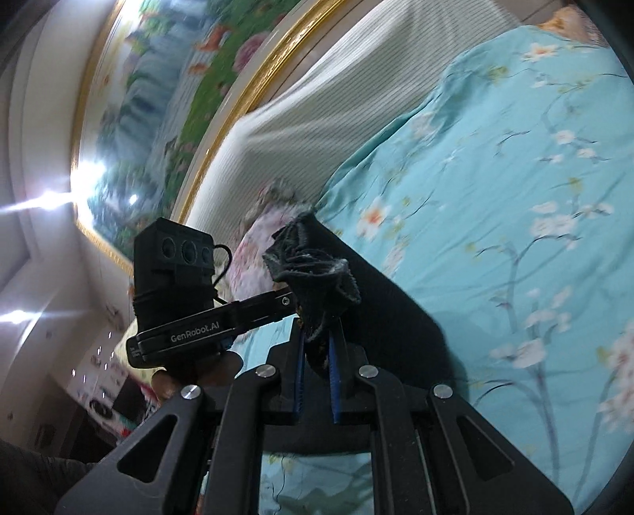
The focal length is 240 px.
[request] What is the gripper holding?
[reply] A piece of dark fabric
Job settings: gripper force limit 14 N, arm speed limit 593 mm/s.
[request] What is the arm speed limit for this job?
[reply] 593 mm/s
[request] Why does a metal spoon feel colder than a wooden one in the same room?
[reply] Metal conducts heat away from your hand faster than wood does.
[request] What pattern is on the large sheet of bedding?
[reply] It has pale blossoms on thin, dark branches.
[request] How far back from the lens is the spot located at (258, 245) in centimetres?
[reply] Around 67.7 centimetres.
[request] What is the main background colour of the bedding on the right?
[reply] Light blue
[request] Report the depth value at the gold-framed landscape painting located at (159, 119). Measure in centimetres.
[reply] About 72.4 centimetres.
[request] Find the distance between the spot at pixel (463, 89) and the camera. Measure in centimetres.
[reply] 34.7 centimetres or so.
